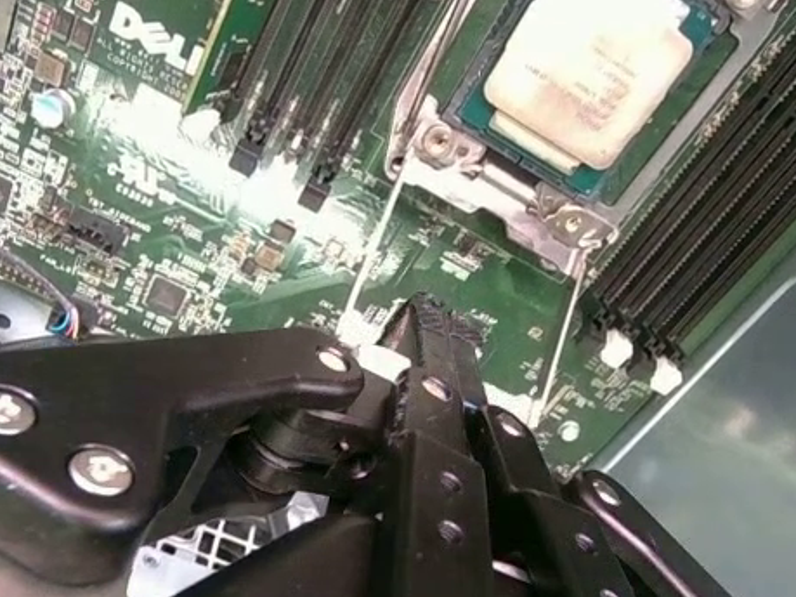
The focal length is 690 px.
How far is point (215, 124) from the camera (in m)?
0.175
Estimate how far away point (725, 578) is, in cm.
18.6
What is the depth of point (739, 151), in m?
0.195
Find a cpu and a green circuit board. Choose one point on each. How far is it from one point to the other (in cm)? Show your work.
Cpu: pixel (599, 65), depth: about 17.5 cm
Green circuit board: pixel (176, 245), depth: about 21.2 cm
Offset in the image plane: about 12.6 cm
Depth offset = 21.2 - 17.5 = 3.7 cm
Straight-line distance = sqrt(offset in the image plane^2 + depth offset^2) = sqrt(12.6^2 + 3.7^2) = 13.1 cm
